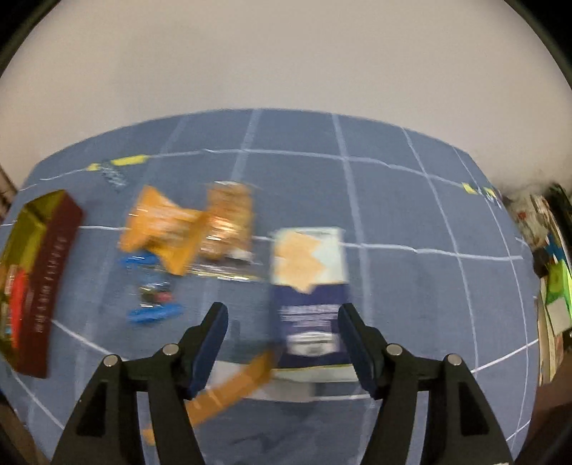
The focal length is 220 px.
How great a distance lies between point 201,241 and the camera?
174 millimetres

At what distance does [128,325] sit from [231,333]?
0.093 metres

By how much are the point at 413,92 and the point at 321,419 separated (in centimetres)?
43.4

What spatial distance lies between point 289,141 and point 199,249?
0.594ft

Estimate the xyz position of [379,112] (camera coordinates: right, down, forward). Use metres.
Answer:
(0.164, -0.226, 0.292)

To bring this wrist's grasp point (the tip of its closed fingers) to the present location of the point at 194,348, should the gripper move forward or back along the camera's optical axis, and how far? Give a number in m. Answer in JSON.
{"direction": "back", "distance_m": 0.056}

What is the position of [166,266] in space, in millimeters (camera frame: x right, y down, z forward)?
(-95, 15, 162)

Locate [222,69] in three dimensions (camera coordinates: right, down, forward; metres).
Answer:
(-0.093, -0.276, 0.248)

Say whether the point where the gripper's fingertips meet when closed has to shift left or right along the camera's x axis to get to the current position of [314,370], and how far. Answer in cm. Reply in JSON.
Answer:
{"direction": "right", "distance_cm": 1.9}

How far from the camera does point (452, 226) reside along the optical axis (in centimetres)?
20.1

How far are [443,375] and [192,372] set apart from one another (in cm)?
8.8

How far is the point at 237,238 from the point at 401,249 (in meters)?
0.147

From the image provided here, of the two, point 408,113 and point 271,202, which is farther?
point 408,113

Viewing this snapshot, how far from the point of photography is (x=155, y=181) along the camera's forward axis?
225 millimetres

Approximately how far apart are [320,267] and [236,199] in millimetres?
91

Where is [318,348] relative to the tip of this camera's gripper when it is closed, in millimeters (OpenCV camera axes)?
(22, 28, 0)

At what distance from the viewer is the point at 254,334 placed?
0.485 ft

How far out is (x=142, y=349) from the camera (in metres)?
0.134

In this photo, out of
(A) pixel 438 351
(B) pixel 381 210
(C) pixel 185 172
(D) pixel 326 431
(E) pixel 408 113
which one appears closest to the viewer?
(D) pixel 326 431

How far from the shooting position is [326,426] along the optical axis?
11.3 cm

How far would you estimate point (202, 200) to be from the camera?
0.684 ft

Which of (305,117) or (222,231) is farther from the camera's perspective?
(305,117)

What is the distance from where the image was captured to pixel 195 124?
287 millimetres

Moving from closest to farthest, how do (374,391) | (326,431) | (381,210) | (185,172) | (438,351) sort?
(374,391) < (326,431) < (438,351) < (381,210) < (185,172)

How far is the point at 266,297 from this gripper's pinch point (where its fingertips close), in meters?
0.035

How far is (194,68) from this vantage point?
240 mm
